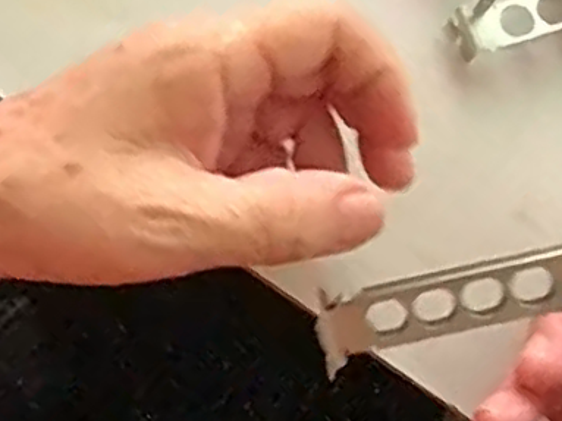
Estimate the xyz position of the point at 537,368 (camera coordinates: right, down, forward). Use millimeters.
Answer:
(76, 47, 255)

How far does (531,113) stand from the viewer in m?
0.324

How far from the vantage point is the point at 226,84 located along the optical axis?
0.237 m

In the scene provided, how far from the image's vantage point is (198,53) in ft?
0.756

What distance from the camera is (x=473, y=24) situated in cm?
32.2

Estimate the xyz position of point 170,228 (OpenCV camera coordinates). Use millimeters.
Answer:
(-28, 4, 223)

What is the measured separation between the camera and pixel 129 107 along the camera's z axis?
0.748ft

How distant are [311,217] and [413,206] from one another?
9.9 cm

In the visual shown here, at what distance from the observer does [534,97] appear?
32.5 cm

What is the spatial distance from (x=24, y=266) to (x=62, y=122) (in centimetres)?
4.1

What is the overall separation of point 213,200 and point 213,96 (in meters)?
0.030

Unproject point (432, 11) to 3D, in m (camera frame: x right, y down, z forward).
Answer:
(0.059, -0.079, 0.334)

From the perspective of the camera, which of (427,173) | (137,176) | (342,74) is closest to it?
(137,176)

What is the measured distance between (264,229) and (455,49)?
0.142 meters

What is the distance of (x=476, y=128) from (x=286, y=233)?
0.125 metres

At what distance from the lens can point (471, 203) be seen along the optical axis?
318 mm

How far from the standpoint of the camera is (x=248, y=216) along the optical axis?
0.739ft

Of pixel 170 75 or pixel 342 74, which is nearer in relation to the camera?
pixel 170 75

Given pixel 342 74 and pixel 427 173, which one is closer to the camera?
pixel 342 74

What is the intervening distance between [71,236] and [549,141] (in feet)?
0.609

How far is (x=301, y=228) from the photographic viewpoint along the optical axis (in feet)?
0.752

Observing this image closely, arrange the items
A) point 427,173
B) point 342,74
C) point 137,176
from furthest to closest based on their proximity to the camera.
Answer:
1. point 427,173
2. point 342,74
3. point 137,176

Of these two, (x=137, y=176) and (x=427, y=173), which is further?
(x=427, y=173)
